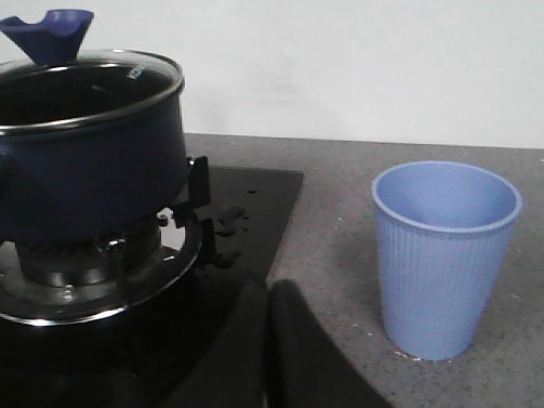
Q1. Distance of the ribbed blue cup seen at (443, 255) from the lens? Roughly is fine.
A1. Approximately 28 centimeters.

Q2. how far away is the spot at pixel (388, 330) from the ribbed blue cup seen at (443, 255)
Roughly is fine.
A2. Approximately 9 centimeters.

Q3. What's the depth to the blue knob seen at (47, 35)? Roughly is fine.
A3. Approximately 34 centimeters.

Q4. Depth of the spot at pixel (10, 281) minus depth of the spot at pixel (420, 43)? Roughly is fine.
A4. Approximately -16 centimeters.

